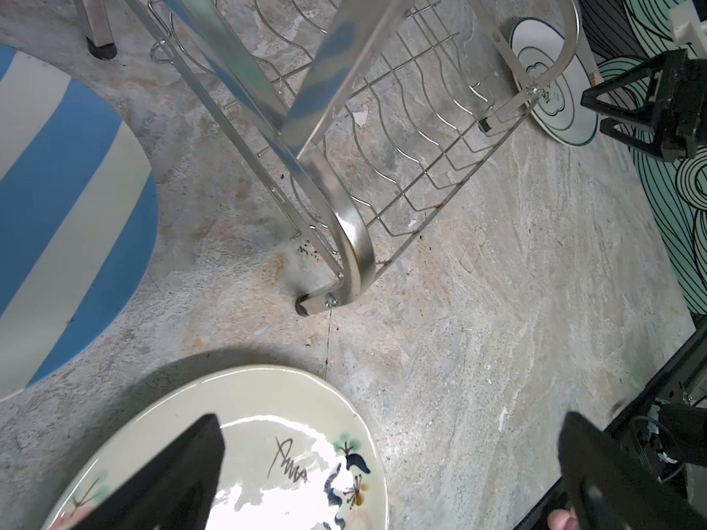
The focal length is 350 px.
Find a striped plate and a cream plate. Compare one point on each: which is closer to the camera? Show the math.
Striped plate: at (29, 209), depth ≈ 20.7 cm
Cream plate: at (302, 472), depth ≈ 24.6 cm
Compare the depths: 20.7 < 24.6
Answer: striped plate
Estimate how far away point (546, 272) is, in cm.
44.2
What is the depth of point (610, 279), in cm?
51.3
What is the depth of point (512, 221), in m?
0.432
